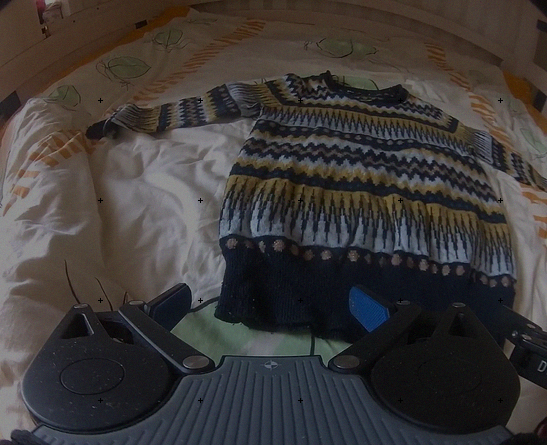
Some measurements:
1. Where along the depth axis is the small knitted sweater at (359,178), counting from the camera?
0.284 meters
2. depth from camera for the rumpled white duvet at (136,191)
0.277 meters
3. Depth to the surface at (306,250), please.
0.226 meters
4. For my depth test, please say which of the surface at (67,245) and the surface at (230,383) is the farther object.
the surface at (67,245)
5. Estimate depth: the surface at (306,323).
0.178 meters
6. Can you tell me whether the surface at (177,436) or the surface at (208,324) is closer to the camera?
the surface at (177,436)
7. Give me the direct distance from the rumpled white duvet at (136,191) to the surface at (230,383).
0.283 meters
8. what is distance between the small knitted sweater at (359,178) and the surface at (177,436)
0.295 meters
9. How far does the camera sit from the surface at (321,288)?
0.202 meters
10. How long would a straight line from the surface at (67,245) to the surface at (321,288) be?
0.229 meters
